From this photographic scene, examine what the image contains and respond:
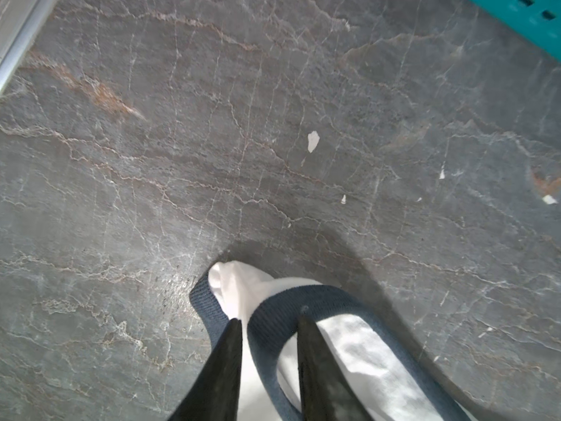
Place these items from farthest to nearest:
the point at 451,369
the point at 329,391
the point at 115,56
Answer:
the point at 451,369 → the point at 115,56 → the point at 329,391

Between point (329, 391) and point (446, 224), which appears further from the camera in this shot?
point (446, 224)

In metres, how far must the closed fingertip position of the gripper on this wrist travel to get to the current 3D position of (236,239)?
0.05

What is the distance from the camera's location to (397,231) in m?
0.14

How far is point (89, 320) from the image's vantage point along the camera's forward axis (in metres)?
0.14

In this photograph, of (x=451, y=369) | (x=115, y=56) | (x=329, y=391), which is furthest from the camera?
(x=451, y=369)

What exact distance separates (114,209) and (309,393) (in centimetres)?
13.0

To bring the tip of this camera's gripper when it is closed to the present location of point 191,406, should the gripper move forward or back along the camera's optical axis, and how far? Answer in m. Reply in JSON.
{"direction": "back", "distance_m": 0.037}

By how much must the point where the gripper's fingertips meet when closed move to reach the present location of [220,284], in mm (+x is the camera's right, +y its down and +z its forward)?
(-28, -11, 31)

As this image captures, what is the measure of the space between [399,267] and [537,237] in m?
0.08

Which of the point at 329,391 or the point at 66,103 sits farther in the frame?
the point at 66,103

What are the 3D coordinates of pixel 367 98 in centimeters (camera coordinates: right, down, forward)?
(4.6, -5.7, 12.7)

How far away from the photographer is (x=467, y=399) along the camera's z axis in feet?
0.48

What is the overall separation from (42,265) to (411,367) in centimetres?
22.2

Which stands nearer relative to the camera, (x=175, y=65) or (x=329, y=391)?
(x=329, y=391)

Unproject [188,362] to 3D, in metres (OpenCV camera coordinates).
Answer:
(-0.056, 0.084, 0.140)

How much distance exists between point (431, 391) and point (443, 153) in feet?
0.42

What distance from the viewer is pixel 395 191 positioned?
13.2 centimetres

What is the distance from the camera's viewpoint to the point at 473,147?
13.1 centimetres

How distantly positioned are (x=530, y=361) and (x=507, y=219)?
78mm

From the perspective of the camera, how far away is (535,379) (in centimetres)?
14.5

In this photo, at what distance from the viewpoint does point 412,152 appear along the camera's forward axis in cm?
13.0

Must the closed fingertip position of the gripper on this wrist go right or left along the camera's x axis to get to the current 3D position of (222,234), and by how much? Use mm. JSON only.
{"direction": "left", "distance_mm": 28}

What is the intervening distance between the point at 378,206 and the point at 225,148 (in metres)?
0.09

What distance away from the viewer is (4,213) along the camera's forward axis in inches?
5.08

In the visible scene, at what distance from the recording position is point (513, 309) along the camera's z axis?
0.14 meters

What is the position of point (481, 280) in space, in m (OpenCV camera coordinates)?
(0.112, 0.036, 0.138)
